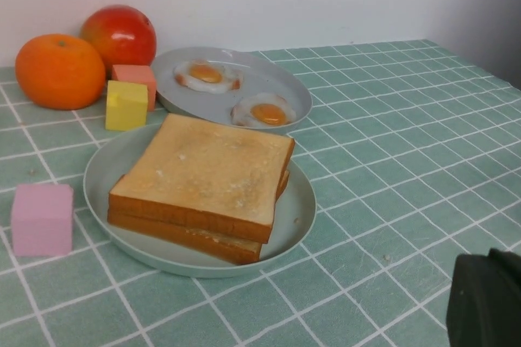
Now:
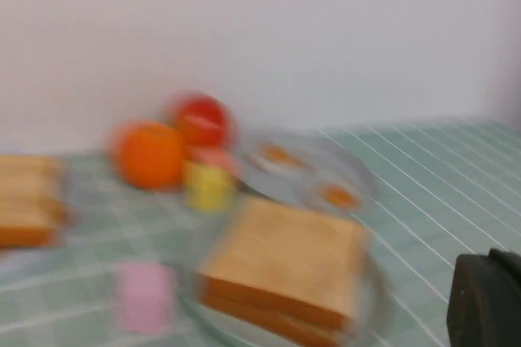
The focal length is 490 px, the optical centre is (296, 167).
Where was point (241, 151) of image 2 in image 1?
[164, 68]
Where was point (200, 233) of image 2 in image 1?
[114, 152]
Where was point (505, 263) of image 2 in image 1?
on the gripper
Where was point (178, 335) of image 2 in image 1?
[87, 257]
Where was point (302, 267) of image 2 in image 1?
[223, 182]
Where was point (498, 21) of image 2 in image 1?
out of view
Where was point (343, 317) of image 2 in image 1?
[267, 230]
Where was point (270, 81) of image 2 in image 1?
out of view
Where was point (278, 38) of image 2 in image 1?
out of view
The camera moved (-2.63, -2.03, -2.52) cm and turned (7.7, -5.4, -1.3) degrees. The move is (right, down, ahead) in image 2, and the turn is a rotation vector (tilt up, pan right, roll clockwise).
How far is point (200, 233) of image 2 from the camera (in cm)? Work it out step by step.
In image 1: (114, 152)
Lens distortion: small
Corrected for the turn = (114, 152) rotated by (-7.7, 5.4, 1.3) degrees = (164, 214)
Disparity in x = 164 - 200 = -36 px
Pixels from centre = 164 - 296 = -132 px
Depth = (focal length × move right - pixels from centre × move ahead) / disparity = (490 × (-2.63) - (-132) × (-2.52)) / (-36) = (-1288.7 - 332.64) / (-36) = -1621.34 / (-36) = 45.0 cm
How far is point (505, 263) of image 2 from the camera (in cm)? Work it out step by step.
In image 1: it moves with the camera, so can't triangulate
Estimated depth ≈ 10.8 cm
